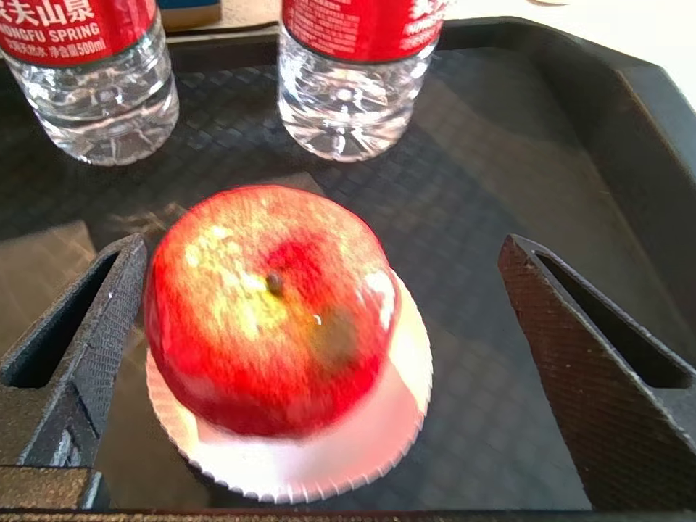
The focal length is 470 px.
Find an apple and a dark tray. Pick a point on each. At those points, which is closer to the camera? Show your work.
Apple: pixel (270, 294), depth ~ 11.8 cm
Dark tray: pixel (557, 151), depth ~ 23.7 cm
Depths: 11.8 < 23.7
Closer to the camera: apple
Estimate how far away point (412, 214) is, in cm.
21.6
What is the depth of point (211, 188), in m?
0.223
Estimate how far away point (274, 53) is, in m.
0.259
